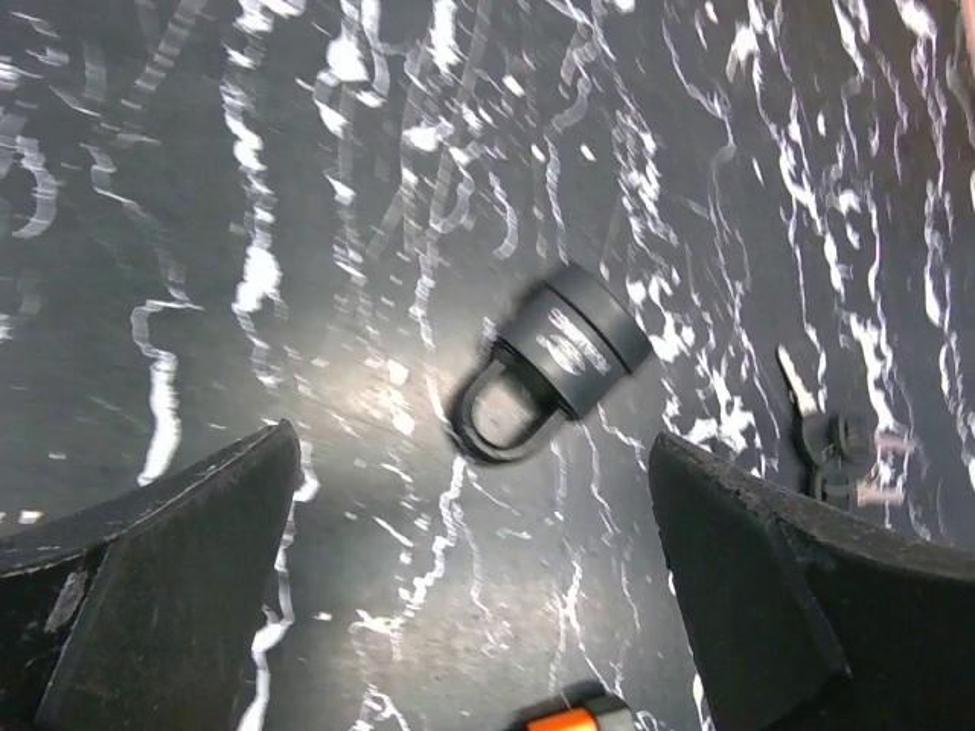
**Could you work out how far sideways the hand must move to line up with the black padlock?**
right: 4.1 centimetres

**Question for the scene: gripper goes 3.6 centimetres ahead in its facing direction — is the black padlock still beyond it? True or false?**
true

